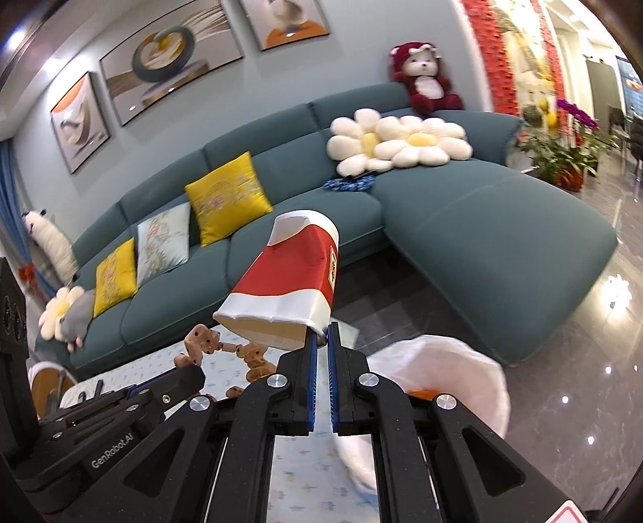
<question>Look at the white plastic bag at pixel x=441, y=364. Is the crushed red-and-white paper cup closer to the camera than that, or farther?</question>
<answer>closer</answer>
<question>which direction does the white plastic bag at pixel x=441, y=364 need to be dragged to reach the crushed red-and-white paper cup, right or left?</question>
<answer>left</answer>
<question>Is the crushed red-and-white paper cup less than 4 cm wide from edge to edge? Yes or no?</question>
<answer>no</answer>
